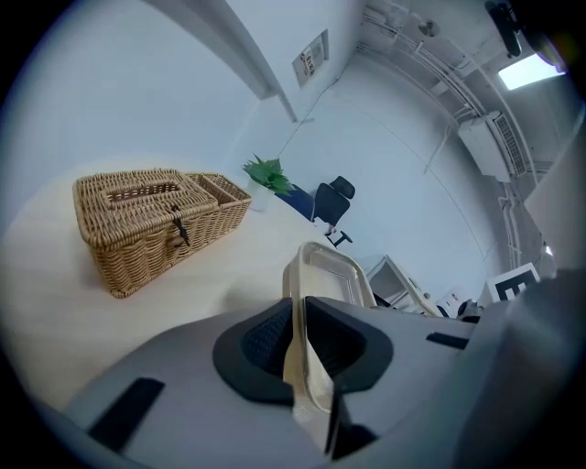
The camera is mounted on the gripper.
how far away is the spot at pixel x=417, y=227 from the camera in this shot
approximately 64.6 inches
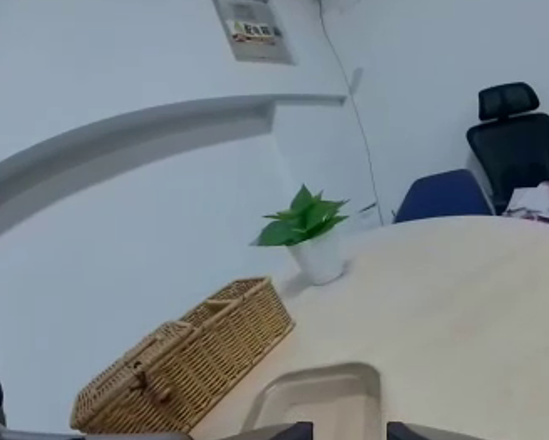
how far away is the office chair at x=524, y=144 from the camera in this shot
approximately 37.9 inches
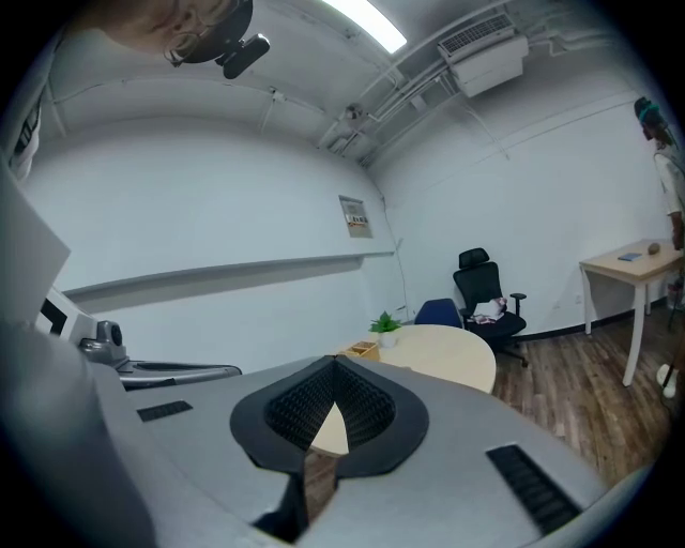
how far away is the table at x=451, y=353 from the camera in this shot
approximately 22.1 inches
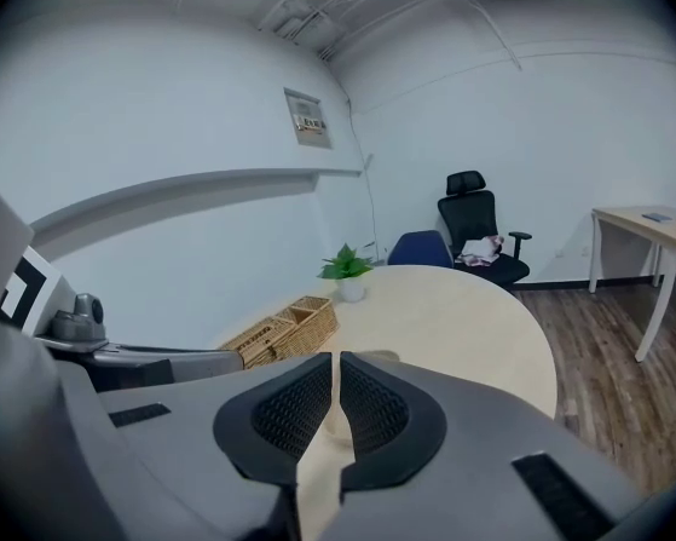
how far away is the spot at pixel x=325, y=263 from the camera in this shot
approximately 61.6 inches
